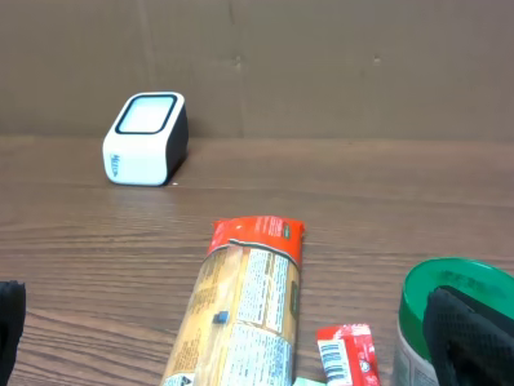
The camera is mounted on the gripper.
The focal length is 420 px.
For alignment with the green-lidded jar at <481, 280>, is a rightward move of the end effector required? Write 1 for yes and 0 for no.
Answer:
1
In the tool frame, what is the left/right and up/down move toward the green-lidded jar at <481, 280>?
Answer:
Right 140 mm, down 89 mm.
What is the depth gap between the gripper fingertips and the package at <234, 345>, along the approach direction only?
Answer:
~119 mm.
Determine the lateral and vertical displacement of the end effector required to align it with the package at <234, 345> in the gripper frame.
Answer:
Right 5 mm, down 151 mm.
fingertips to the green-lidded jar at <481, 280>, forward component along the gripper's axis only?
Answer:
~108 mm.
